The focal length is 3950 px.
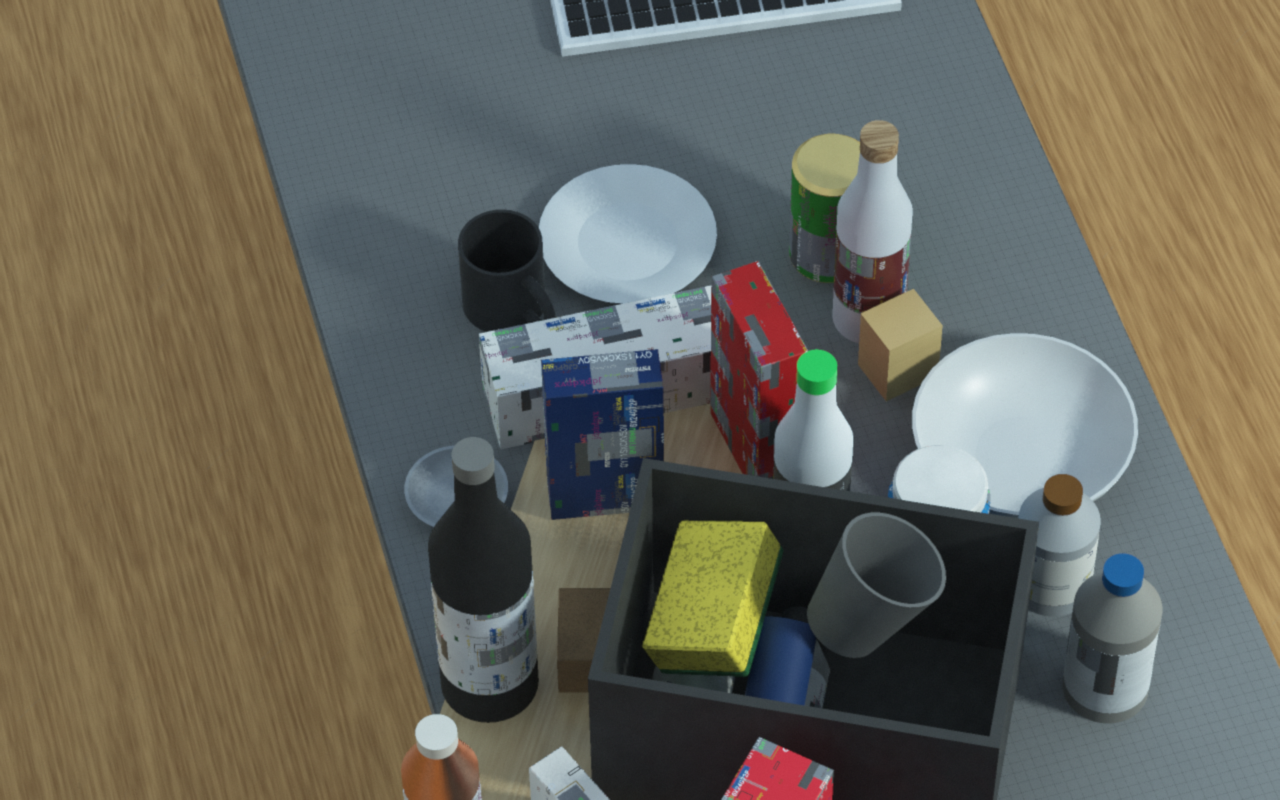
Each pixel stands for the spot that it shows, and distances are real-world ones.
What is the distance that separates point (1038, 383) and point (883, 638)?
14.85 inches

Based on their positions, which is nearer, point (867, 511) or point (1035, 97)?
point (867, 511)

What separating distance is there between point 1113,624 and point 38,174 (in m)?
1.71

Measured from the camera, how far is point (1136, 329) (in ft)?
13.50

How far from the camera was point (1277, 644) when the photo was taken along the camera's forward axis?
152.84 inches

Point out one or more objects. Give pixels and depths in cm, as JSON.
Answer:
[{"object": "bottle", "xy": [1061, 543], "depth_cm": 301.2}, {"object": "mug", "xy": [502, 271], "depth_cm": 329.0}]

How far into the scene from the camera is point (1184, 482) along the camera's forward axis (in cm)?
316.0

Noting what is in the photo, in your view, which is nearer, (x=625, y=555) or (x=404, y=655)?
(x=625, y=555)

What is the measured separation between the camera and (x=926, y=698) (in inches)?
119.49

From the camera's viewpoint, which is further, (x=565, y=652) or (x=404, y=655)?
(x=404, y=655)

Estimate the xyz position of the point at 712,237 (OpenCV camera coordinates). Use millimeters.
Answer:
(61, -136, 3295)

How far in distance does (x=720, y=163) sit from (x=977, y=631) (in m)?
0.53

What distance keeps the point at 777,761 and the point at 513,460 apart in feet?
1.54

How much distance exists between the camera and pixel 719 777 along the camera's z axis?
292.4cm

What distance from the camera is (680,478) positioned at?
9.725 feet

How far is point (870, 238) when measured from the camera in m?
3.13

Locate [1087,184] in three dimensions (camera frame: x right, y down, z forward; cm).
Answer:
(48.0, -23.1, 423.2)

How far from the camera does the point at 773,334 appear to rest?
118.97 inches
